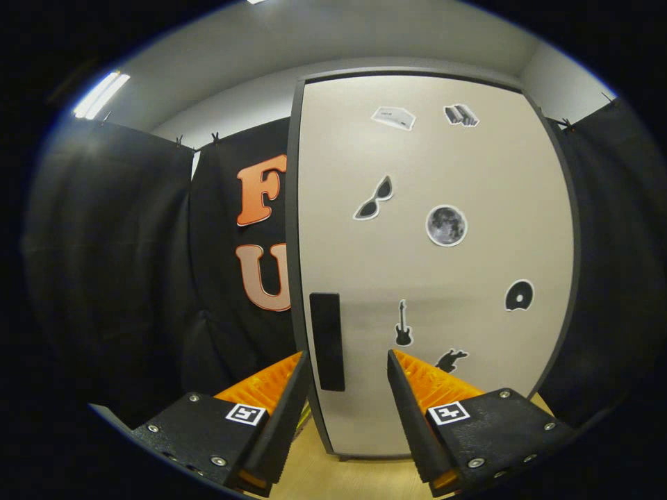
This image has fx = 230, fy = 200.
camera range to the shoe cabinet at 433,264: 23.0 cm
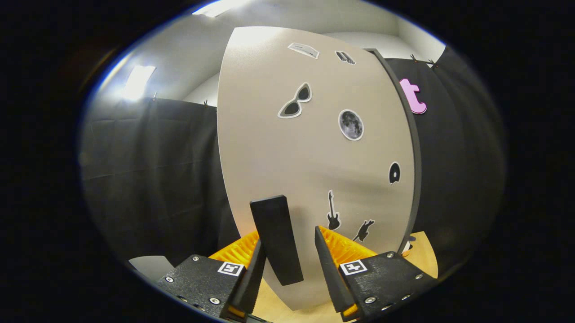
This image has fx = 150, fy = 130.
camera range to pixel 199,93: 179.0 cm
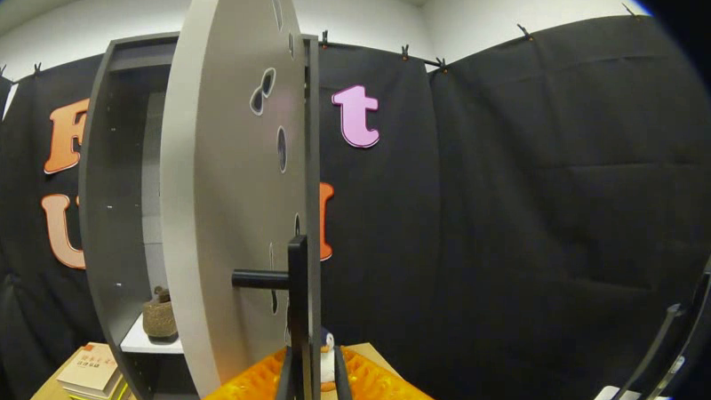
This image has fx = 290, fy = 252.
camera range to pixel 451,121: 116.4 cm
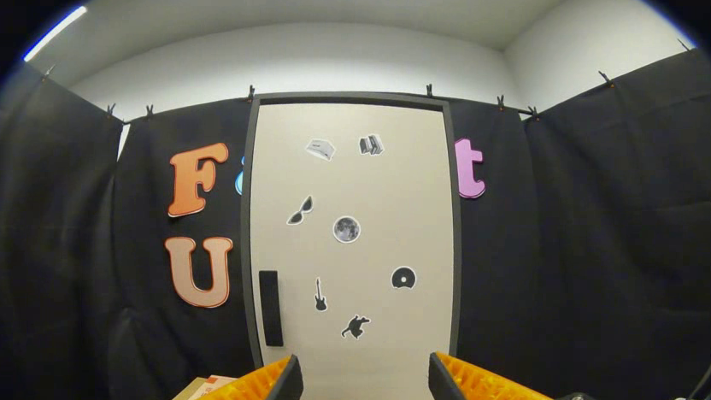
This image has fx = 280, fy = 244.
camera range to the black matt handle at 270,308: 40.2 cm
